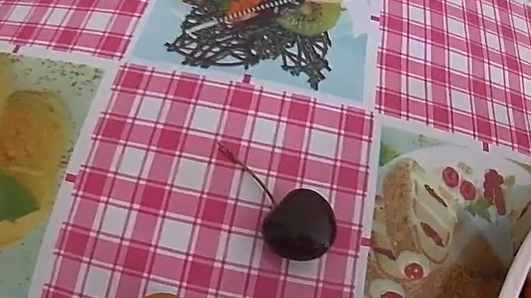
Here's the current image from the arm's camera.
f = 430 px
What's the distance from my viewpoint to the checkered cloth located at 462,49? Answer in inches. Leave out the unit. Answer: 8.8
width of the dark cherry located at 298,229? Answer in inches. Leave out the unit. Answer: 1.1
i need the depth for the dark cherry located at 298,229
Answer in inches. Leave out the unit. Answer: 6.1
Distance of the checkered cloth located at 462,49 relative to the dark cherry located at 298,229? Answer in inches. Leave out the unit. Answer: 6.0
